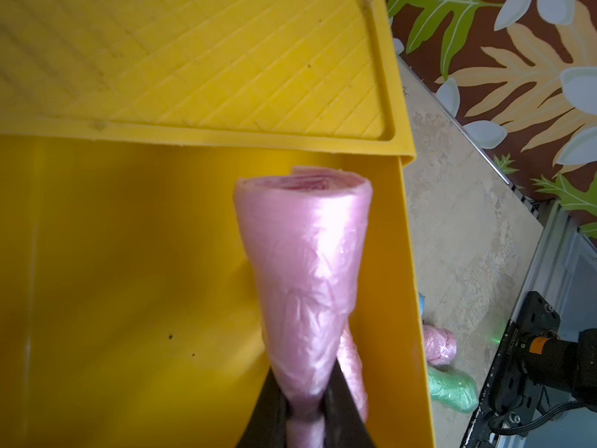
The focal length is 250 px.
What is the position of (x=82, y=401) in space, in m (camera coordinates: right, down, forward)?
(-0.104, 0.080, 0.126)

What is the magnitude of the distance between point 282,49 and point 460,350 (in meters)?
0.43

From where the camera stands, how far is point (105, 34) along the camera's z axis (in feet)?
0.30

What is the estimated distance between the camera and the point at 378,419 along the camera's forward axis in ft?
0.47

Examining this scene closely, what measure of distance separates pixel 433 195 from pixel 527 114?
9.39 inches

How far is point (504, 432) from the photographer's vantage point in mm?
349

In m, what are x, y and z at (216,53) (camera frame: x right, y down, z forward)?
(-0.034, -0.066, 0.103)

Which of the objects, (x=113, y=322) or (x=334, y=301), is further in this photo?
(x=113, y=322)

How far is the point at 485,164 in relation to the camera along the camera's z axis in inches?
18.11

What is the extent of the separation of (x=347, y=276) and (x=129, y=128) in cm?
8.3

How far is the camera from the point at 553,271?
0.45m

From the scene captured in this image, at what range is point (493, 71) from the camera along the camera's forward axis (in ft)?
1.41

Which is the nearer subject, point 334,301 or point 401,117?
point 334,301

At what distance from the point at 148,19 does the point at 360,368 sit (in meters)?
0.18

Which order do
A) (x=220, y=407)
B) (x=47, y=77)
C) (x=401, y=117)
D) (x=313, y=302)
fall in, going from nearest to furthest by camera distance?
(x=313, y=302), (x=47, y=77), (x=401, y=117), (x=220, y=407)

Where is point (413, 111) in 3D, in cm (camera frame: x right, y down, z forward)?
(20.5, -18.7, 43.6)

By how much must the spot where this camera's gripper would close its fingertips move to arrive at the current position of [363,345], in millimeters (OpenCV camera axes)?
(38, 22, 60)

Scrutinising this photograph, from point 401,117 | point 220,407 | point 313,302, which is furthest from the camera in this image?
point 220,407

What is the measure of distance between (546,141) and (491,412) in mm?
442

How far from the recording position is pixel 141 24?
9.7 cm

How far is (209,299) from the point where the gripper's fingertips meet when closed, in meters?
0.07

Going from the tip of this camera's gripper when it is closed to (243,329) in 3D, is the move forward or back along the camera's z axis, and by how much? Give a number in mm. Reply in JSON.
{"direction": "forward", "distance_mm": 53}

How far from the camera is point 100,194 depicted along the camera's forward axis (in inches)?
5.48

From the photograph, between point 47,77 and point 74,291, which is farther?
point 74,291

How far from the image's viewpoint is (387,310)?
0.14 metres

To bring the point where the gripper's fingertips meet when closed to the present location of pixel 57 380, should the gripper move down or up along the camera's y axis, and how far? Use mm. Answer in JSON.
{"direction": "down", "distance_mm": 21}

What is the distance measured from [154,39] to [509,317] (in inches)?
21.61
